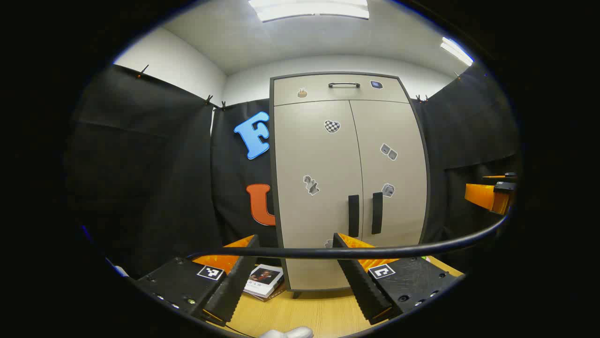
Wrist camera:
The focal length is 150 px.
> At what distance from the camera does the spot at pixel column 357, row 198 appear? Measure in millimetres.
366 mm
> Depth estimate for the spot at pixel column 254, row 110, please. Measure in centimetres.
95.9 cm
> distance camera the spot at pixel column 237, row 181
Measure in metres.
0.896 m
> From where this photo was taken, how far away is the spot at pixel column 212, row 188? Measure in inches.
34.2 in
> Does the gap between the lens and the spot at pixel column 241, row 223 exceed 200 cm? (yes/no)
no
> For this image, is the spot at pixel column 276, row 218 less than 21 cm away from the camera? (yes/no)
no
